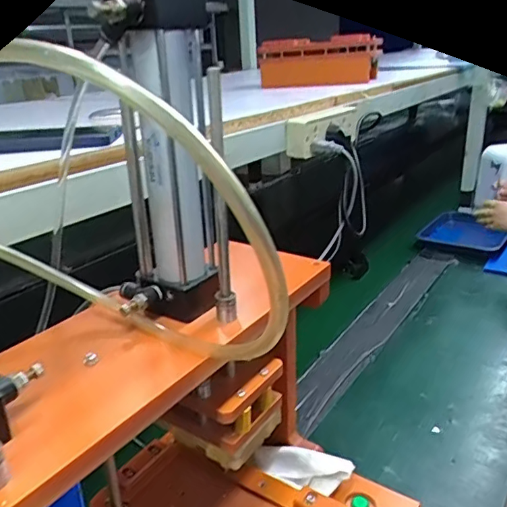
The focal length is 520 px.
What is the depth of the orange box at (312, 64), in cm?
103.9
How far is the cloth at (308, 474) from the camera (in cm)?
52.8
